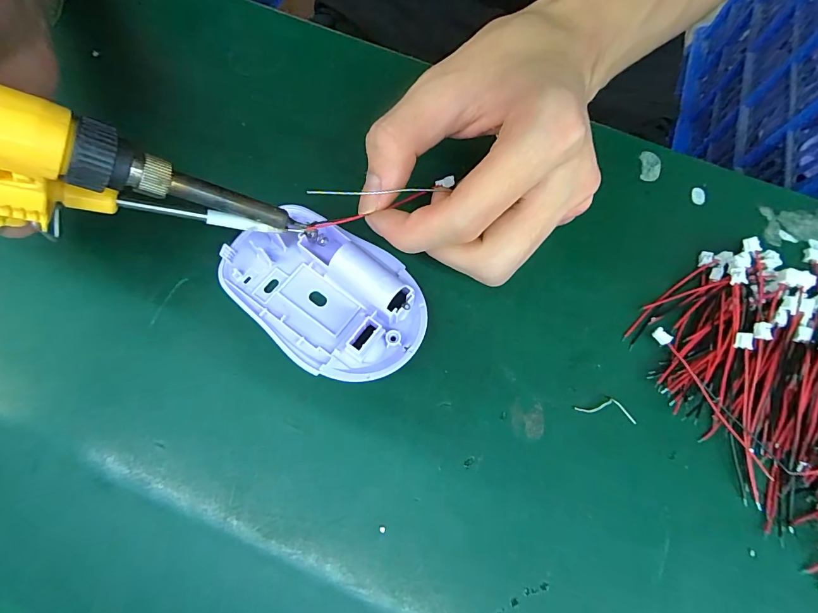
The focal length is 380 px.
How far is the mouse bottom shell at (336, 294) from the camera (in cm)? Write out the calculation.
Edges: (228, 296), (424, 296)
Physical span ≈ 8.6 cm
Apparent span = 424 − 228 = 196 px
Distance from the camera = focal length × physical span / apparent span = 380 × 8.6 / 196 = 16.7 cm
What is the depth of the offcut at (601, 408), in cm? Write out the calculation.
Edges: (573, 406), (636, 420)
Physical span ≈ 2.7 cm
Apparent span = √((636 − 573)² + (420 − 406)²) = 65 px
Distance from the camera = focal length × physical span / apparent span = 380 × 2.7 / 65 = 15.8 cm
